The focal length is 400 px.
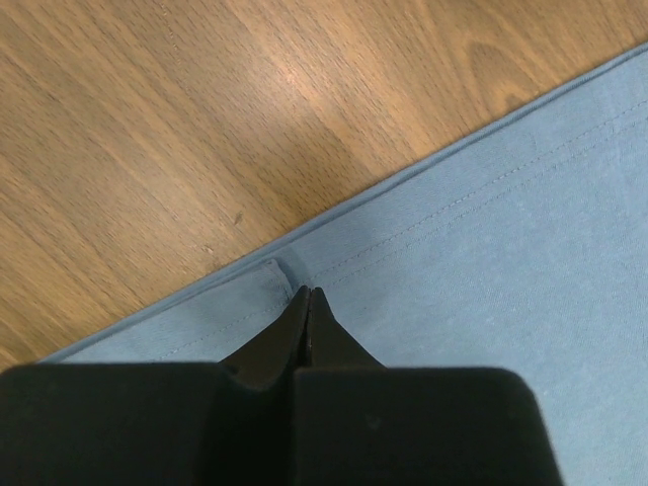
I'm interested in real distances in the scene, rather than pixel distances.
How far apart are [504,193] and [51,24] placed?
174 mm

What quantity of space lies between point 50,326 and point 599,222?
0.747 feet

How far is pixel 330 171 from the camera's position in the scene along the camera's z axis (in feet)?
0.492

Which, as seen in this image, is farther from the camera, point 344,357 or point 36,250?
point 36,250

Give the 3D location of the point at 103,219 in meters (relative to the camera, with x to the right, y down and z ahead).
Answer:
(-0.085, -0.011, 0.150)

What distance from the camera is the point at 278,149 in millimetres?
147

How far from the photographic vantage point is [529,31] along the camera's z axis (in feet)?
0.463

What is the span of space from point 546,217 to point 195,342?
15.1 cm

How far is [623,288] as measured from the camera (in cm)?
16.7

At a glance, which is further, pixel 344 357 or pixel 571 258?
pixel 571 258

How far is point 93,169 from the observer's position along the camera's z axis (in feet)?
0.478

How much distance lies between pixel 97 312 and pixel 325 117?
0.390 ft

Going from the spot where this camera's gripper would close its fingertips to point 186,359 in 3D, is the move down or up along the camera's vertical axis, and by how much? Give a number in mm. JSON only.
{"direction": "down", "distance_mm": 28}

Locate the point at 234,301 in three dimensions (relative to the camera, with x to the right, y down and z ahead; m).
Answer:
(-0.037, 0.021, 0.158)

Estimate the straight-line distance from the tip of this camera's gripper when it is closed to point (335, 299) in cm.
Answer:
1.6

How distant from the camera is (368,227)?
0.509 ft

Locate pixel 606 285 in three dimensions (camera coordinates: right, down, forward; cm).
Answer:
(11.9, 1.6, 16.6)

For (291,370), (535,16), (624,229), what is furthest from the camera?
(624,229)

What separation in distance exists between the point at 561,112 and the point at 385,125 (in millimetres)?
67

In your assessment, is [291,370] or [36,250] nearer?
[291,370]

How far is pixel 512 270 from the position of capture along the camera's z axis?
0.163 metres

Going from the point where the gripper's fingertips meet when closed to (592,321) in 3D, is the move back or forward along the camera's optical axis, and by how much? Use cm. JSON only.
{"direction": "forward", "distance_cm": 2.1}

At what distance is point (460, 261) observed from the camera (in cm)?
16.1

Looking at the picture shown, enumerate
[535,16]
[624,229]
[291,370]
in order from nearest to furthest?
[291,370], [535,16], [624,229]

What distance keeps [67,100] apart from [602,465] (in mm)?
280

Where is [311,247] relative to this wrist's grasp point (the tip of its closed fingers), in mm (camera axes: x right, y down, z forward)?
(0, -19, 7)

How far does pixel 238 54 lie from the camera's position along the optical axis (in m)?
0.138
